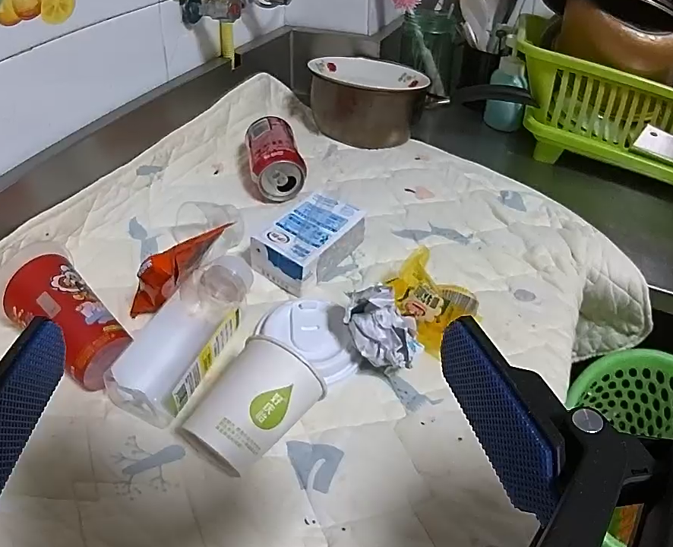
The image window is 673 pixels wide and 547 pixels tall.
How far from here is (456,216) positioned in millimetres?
544

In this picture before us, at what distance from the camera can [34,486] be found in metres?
0.265

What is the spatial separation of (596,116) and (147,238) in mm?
632

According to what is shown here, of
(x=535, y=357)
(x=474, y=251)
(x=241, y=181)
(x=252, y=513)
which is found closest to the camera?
(x=252, y=513)

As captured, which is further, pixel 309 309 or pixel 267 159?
pixel 267 159

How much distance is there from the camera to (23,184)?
0.369 m

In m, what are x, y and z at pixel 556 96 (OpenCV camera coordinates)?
(0.334, -0.239, 0.600)

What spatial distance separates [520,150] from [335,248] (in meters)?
0.426

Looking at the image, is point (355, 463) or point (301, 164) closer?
point (355, 463)

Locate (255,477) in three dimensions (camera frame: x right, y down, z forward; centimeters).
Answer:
(-5.1, 14.6, 30.7)

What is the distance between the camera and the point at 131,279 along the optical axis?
43.3 centimetres

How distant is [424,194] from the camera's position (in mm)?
575

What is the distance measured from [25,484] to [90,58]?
421mm

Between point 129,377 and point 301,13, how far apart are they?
69.0 centimetres

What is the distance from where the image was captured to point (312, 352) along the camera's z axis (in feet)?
1.224

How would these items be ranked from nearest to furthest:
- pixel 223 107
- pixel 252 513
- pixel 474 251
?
pixel 252 513, pixel 474 251, pixel 223 107

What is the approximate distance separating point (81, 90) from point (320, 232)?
0.972 ft

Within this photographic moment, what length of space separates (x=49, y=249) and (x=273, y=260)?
8.04 inches

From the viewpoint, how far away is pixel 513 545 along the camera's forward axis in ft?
0.902

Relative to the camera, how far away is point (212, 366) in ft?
1.229

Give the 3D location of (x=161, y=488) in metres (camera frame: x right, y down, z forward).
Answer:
(-0.113, 0.157, 0.289)

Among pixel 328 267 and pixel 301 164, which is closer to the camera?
pixel 328 267

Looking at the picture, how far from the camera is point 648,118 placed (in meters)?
0.546
